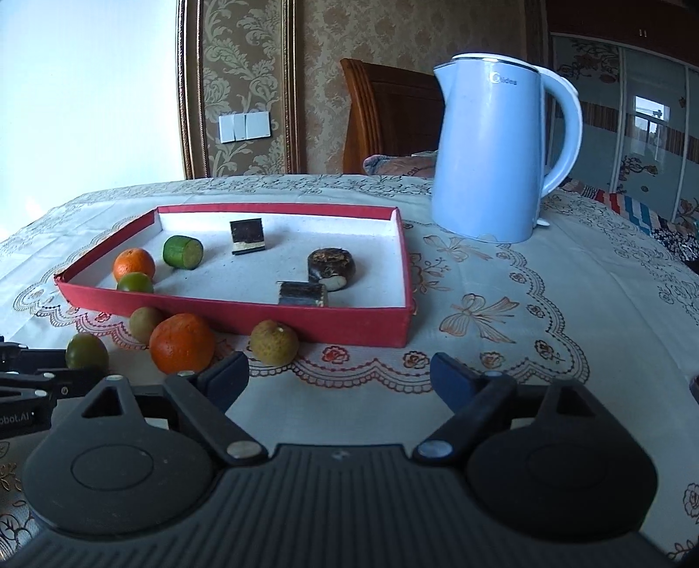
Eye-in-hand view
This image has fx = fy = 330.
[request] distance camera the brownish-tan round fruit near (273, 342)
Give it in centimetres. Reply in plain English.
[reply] The brownish-tan round fruit near (273, 342) is at a depth of 19 cm.
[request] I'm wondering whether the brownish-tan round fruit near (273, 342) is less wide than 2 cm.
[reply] No.
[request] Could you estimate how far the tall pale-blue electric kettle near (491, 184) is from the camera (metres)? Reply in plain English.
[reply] In this image, the depth of the tall pale-blue electric kettle near (491, 184) is roughly 0.35 m.
